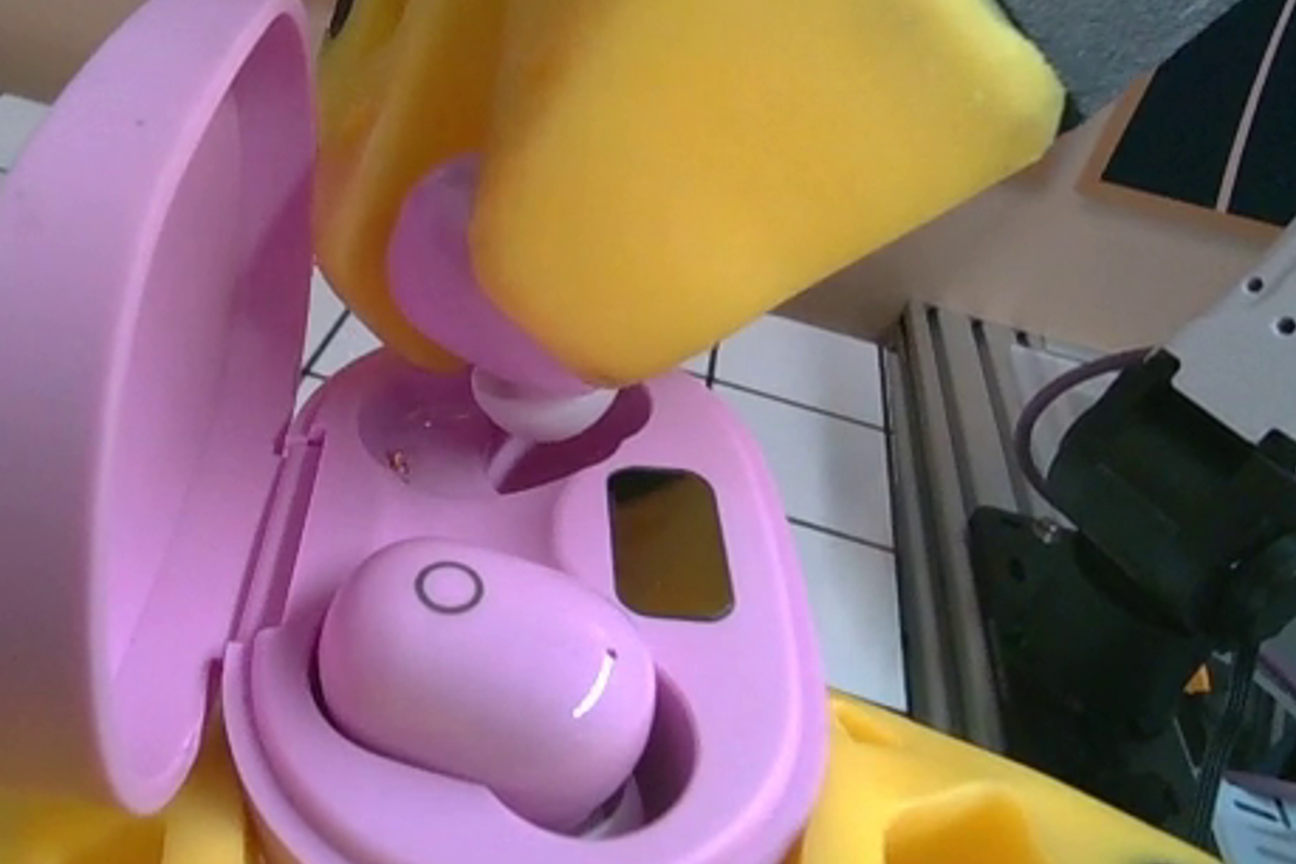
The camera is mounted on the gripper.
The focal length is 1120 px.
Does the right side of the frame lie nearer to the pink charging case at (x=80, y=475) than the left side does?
no
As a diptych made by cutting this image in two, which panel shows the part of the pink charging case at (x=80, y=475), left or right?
left
